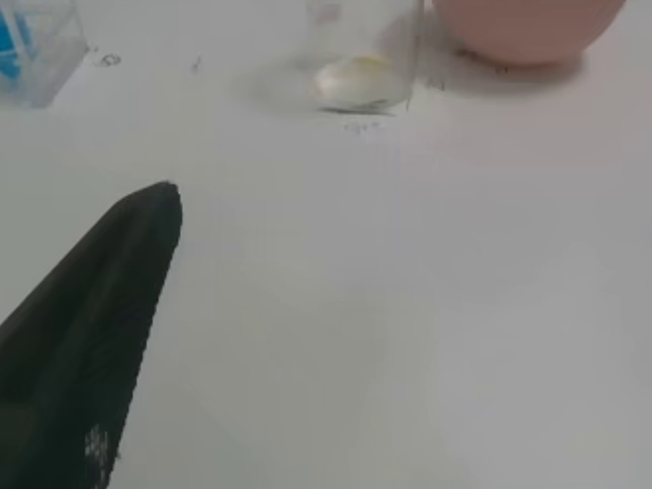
Q: Can you tell me which is farther away, pixel [149, 44] or pixel [260, 406]?
A: pixel [149, 44]
Q: distance from camera to pixel [339, 16]?
A: approximately 40.2 centimeters
Q: Which one is more distant from the lens: pixel [508, 347] or pixel [369, 0]?
A: pixel [369, 0]
Q: At what distance from the camera does pixel [365, 387] appear?
A: approximately 26.2 centimeters
Q: the depth at pixel [207, 242]?
A: approximately 32.7 centimeters
Q: In three-dimensional space, how far apart are pixel [260, 406] and pixel [149, 44]?
A: approximately 33.2 centimeters
Q: Pixel [207, 242] is how far from pixel [339, 16]?
A: approximately 17.4 centimeters
